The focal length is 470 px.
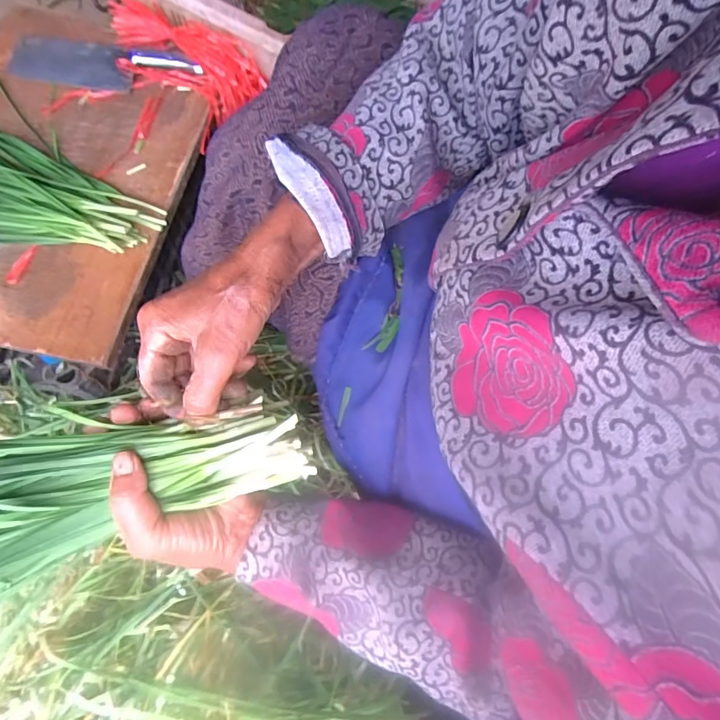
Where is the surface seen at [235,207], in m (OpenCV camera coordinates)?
(-0.117, -0.143, 0.434)

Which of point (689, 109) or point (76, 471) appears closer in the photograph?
point (689, 109)

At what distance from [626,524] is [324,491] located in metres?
0.45

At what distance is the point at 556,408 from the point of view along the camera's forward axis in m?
0.20

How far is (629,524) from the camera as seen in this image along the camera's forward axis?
0.17m

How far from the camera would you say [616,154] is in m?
0.15

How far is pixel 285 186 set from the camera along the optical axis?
319 mm

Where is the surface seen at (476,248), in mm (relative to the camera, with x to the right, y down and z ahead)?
(62, -60, 249)

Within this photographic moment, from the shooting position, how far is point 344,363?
395 millimetres

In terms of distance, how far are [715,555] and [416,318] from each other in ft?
0.79

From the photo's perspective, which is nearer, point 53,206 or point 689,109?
point 689,109

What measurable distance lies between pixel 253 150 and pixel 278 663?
51.9cm

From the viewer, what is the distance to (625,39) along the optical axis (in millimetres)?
180

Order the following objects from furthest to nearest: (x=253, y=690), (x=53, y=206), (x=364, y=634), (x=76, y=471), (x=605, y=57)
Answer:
(x=53, y=206) > (x=253, y=690) > (x=364, y=634) > (x=76, y=471) > (x=605, y=57)

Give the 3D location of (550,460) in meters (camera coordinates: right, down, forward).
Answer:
(0.082, 0.043, 0.202)

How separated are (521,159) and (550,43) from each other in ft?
0.20

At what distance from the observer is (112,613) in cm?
57.8

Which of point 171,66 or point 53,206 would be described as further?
point 171,66

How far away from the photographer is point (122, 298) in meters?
0.58

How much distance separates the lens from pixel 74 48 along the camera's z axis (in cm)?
67.3

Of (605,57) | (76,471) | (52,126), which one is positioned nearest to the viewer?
(605,57)

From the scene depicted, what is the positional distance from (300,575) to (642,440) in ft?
0.79

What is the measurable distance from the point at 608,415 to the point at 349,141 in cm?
24.6
